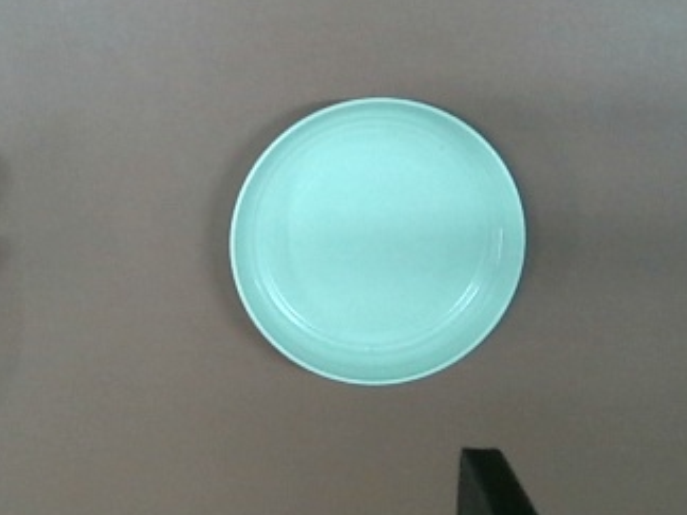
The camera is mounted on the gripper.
The plate at (x=376, y=240) is how far from the camera? [cm] Number only. 57.7
distance from camera to point (x=32, y=297)? [cm] Number only. 57.1
Can you tell how far point (x=579, y=32) is from the camera? [cm] Number only. 56.3
Estimate depth: point (x=92, y=333). [cm] Number only. 58.2
Check whether the distance from the camera to point (x=397, y=310) is below 30 cm. True or false? false
Camera distance of point (x=268, y=251)? [cm] Number only. 56.9
Give me the depth of point (x=64, y=444). [cm] Number only. 60.1
What distance separates point (x=675, y=249) from the camera? [cm] Number only. 60.7
